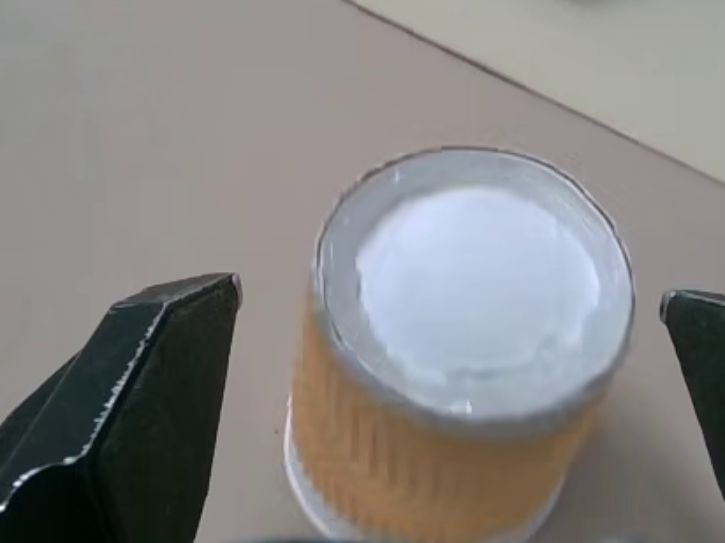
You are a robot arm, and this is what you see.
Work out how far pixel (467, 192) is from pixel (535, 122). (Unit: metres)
Roughly 0.144 metres in a straight line.

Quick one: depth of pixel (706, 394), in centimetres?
Pixel (706, 394) sits about 9.0 centimetres away.

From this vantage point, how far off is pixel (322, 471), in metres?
The camera is 0.139 metres from pixel (322, 471).

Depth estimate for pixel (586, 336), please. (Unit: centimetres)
Maybe 11.0 centimetres.

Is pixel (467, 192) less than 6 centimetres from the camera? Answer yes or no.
No.

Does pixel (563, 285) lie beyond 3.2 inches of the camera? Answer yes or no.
Yes.

